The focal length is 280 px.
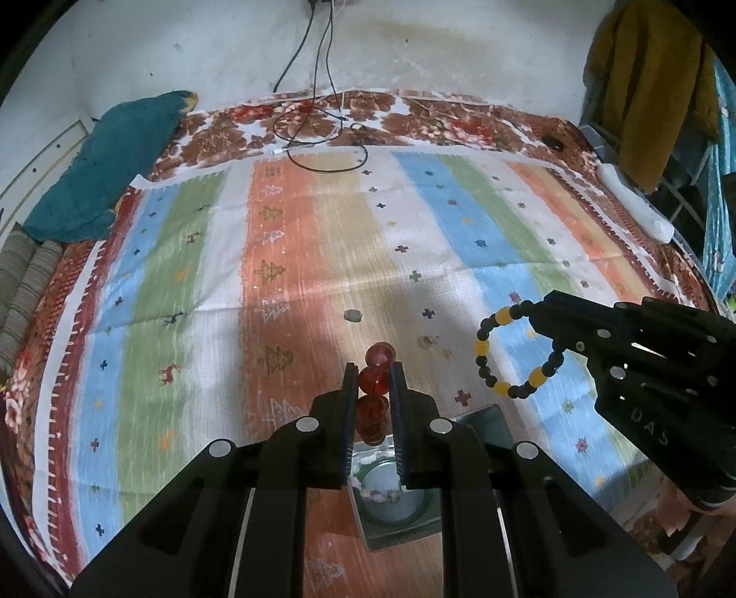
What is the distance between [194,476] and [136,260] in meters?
0.494

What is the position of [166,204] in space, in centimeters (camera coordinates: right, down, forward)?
(-43.0, -20.6, 45.0)

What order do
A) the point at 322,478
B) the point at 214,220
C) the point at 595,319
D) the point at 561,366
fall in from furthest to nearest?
the point at 214,220, the point at 561,366, the point at 595,319, the point at 322,478

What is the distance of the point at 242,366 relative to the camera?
281 millimetres

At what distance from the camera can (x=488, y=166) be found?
25.05 inches

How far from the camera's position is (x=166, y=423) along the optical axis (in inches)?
8.96

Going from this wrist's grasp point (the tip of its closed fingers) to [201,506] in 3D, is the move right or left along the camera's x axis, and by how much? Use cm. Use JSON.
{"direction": "left", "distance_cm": 3.8}

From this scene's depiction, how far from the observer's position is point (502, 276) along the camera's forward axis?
39.6 cm

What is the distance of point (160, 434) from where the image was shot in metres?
0.218

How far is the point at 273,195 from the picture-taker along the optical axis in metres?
0.466

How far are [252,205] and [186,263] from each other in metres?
0.158

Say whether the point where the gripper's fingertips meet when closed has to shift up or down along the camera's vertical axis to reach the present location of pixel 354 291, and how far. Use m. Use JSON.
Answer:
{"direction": "up", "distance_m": 0.049}

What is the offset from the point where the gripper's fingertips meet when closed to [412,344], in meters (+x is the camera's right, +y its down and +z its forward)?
(0.047, 0.012, 0.192)

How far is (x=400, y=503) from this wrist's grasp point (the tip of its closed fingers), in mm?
176

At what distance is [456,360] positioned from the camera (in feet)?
1.031

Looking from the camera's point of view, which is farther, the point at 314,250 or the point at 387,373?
the point at 314,250

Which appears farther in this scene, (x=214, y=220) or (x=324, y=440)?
(x=214, y=220)

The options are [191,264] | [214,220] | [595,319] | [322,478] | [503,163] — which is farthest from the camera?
[503,163]

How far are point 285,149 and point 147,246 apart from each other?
0.383 metres

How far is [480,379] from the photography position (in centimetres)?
30.1

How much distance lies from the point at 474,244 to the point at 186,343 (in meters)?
0.442

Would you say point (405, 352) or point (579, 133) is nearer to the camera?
point (405, 352)

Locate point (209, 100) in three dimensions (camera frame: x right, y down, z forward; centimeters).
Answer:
(-54.5, -68.1, 64.5)

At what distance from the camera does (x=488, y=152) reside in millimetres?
691

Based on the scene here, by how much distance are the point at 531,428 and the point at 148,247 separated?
63.4cm

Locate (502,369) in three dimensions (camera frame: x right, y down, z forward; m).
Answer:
(0.155, 0.079, 0.307)

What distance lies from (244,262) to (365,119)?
594 mm
